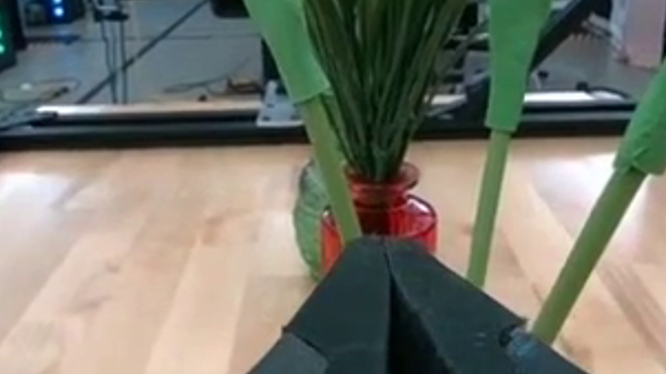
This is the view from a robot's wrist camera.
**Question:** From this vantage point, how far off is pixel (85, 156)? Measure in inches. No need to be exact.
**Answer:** 30 in

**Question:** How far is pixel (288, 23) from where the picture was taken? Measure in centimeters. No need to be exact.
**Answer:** 15 cm

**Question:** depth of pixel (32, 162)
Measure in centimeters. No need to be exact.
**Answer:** 76 cm

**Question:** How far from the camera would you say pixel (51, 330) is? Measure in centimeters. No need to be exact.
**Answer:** 45 cm

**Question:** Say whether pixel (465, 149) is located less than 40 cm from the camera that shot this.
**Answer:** no

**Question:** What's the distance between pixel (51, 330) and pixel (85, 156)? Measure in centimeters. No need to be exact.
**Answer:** 35 cm

